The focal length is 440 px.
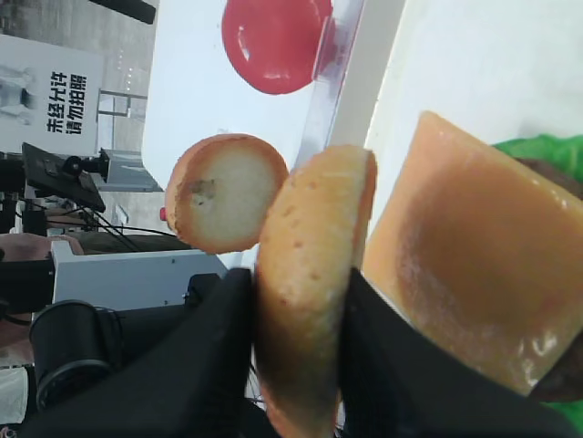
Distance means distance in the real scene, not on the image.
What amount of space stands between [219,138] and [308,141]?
6.2 cm

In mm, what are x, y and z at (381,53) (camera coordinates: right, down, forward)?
(54, -93, 275)

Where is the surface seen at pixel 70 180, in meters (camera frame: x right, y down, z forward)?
(-0.522, -0.057, 1.045)

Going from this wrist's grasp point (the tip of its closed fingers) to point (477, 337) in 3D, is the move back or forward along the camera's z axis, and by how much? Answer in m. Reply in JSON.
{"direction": "forward", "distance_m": 0.046}

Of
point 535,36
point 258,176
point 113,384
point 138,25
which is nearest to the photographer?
point 113,384

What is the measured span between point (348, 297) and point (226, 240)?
24.0cm

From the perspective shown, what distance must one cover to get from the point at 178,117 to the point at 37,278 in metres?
0.468

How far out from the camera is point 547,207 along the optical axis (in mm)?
147

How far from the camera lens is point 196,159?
301 millimetres

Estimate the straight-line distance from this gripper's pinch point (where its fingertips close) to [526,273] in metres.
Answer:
0.086

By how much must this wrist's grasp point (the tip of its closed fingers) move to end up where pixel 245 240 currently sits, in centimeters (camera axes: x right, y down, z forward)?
(-3.7, 0.2, 21.8)

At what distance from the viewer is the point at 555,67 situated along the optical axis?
20.0 centimetres

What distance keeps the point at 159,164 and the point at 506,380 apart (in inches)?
21.23

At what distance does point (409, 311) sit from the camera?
19.4 centimetres

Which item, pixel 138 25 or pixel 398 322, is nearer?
pixel 398 322

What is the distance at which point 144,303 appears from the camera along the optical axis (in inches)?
35.76

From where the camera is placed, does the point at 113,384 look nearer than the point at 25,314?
Yes

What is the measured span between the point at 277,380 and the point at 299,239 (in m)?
0.034

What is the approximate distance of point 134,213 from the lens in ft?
11.235

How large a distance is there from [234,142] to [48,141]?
2.228m

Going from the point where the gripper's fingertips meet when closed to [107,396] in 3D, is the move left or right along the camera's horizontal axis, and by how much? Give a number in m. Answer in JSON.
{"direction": "left", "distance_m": 0.025}

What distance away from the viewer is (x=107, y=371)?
14.96 inches

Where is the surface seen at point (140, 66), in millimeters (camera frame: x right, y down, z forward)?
(-1044, -942, 3043)

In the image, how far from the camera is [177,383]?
0.217 feet

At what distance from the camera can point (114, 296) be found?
2.855 feet

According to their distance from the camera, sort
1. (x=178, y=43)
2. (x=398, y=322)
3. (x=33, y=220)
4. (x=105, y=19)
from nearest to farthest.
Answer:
(x=398, y=322), (x=178, y=43), (x=33, y=220), (x=105, y=19)

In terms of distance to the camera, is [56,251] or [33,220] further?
[33,220]
